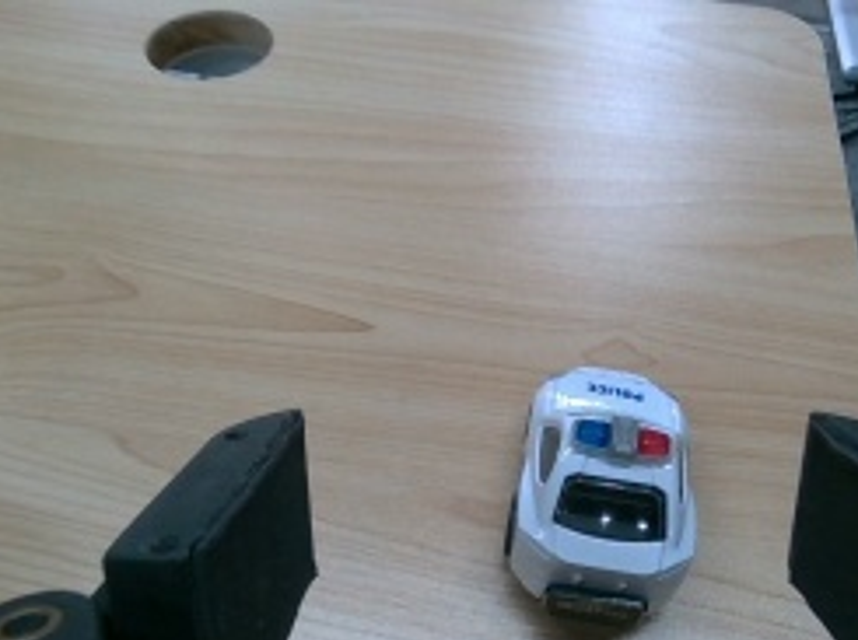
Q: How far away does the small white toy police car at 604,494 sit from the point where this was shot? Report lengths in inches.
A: 6.5 inches.
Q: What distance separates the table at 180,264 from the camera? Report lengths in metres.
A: 0.237 metres.
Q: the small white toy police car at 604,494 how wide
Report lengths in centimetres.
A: 3.9 centimetres.
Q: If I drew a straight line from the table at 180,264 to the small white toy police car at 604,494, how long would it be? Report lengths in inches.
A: 6.1 inches.
